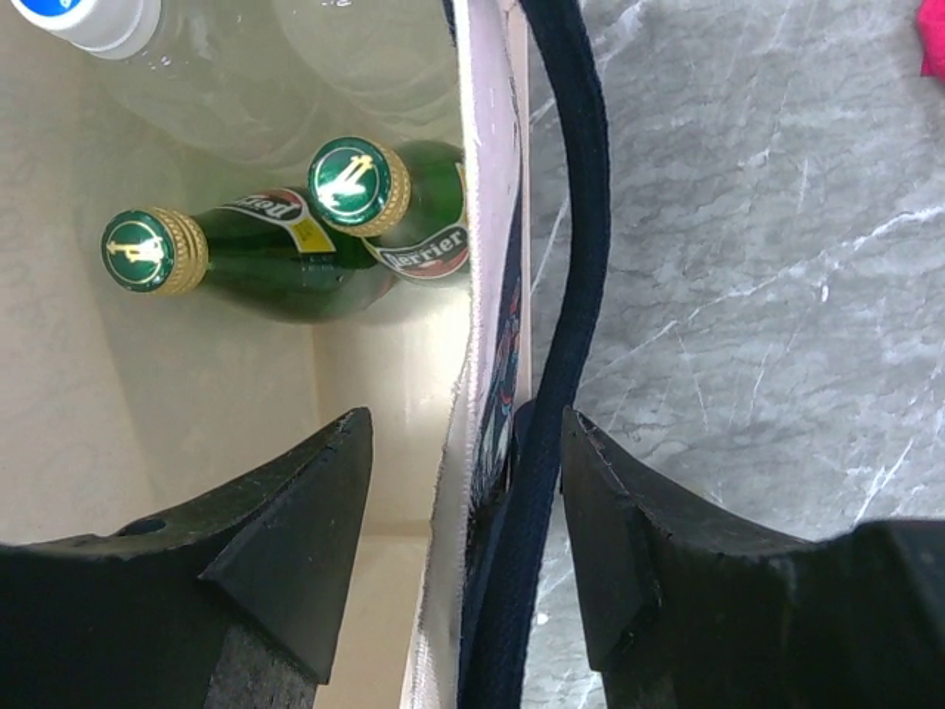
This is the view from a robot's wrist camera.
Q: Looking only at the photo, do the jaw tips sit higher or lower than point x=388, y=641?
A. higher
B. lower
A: A
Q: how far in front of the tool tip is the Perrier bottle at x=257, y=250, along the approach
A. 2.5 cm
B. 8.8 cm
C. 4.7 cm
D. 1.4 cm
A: B
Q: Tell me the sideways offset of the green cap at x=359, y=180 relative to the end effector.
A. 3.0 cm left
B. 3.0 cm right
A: A
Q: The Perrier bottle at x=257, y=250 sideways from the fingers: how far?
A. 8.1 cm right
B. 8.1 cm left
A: B
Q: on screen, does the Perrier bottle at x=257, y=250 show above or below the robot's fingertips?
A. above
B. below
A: A
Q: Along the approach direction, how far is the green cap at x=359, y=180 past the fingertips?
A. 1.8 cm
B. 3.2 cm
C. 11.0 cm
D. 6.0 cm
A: D
